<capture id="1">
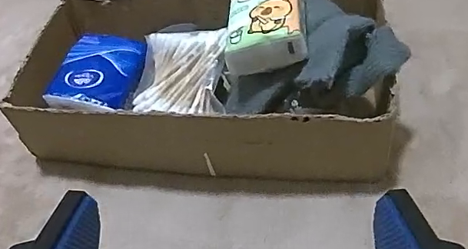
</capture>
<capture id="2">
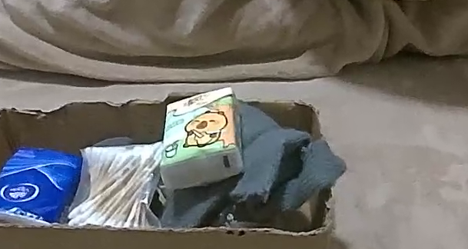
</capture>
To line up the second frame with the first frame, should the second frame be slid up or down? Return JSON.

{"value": "up"}

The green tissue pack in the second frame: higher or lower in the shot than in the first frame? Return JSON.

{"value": "lower"}

